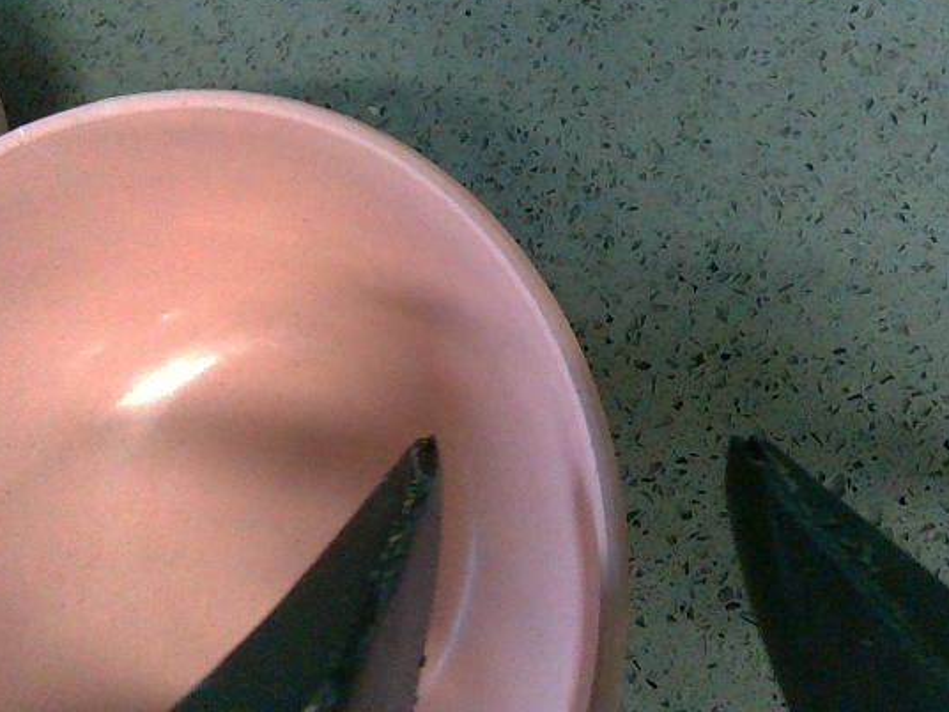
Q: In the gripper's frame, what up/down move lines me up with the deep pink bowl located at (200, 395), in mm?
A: down: 27 millimeters
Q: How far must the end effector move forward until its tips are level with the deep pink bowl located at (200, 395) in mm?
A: 47 millimeters
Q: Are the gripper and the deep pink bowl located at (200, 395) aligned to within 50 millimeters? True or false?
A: false
